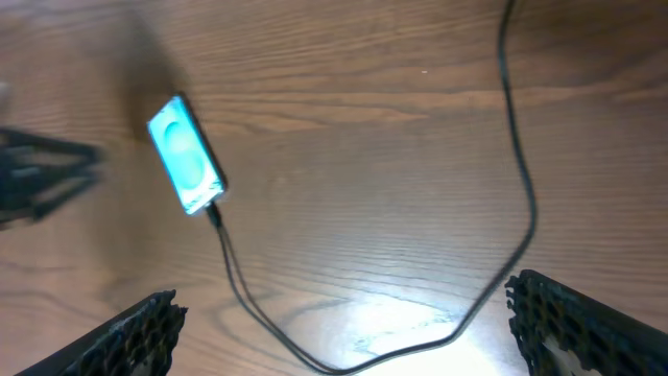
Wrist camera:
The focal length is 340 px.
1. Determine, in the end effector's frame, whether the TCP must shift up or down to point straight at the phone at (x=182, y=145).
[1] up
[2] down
[2] down
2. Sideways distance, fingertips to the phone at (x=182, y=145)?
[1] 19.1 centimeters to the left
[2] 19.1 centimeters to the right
[1] 19.1 centimeters to the left
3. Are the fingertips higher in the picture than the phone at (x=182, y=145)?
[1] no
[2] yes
[1] no
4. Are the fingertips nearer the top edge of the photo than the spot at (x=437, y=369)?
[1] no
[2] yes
[2] yes
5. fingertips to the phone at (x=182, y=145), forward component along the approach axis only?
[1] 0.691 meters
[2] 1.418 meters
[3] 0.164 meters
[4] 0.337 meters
[4] 0.337 meters
